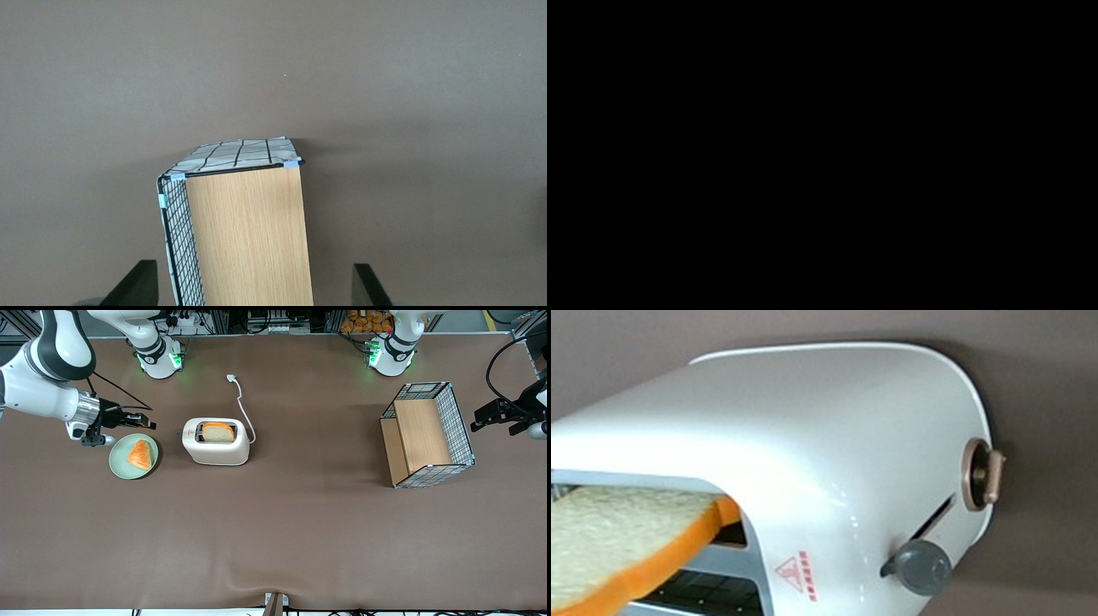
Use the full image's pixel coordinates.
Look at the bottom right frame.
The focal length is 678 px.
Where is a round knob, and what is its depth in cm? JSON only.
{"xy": [981, 476], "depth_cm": 35.8}
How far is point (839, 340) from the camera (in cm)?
42.1
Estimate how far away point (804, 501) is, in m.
0.265
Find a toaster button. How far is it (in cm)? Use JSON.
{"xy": [918, 566], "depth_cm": 27.4}
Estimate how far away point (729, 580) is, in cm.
35.5
